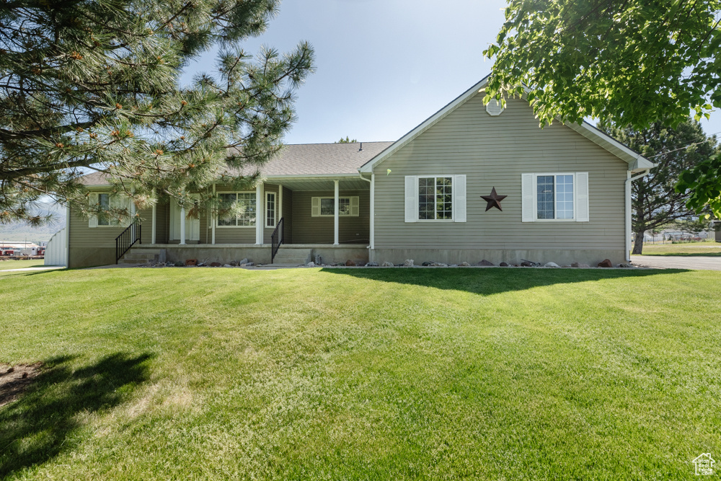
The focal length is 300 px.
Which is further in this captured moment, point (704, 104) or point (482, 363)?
point (704, 104)

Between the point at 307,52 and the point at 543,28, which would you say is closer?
the point at 543,28

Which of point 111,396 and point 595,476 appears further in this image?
point 111,396

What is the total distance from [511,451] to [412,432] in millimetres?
654

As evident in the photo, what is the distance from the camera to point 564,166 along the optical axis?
9.56 metres

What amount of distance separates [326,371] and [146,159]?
9.31ft

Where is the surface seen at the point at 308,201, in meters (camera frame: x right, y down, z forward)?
(-2.46, -1.86, 14.36)

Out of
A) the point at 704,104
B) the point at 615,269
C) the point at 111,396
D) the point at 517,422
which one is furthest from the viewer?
the point at 615,269

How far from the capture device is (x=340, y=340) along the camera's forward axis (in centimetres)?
379

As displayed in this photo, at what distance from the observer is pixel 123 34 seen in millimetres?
3055

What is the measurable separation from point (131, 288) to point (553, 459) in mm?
7734

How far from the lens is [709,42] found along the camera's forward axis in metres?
3.67

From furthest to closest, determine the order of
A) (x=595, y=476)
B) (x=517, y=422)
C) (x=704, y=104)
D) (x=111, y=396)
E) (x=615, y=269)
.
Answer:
1. (x=615, y=269)
2. (x=704, y=104)
3. (x=111, y=396)
4. (x=517, y=422)
5. (x=595, y=476)

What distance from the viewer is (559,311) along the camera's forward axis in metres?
4.58

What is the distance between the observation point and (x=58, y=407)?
2605mm

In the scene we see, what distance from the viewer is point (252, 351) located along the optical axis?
3.56 m

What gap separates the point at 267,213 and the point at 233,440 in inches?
447

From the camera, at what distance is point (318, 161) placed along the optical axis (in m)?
13.4

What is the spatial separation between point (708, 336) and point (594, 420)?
110 inches

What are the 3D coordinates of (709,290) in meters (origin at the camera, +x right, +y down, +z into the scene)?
(6.49, 0.94, 5.60)

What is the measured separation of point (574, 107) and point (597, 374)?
3.75 metres

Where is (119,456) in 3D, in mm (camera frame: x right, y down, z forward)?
(-1664, 1492, 2078)

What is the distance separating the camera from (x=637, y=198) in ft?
68.8
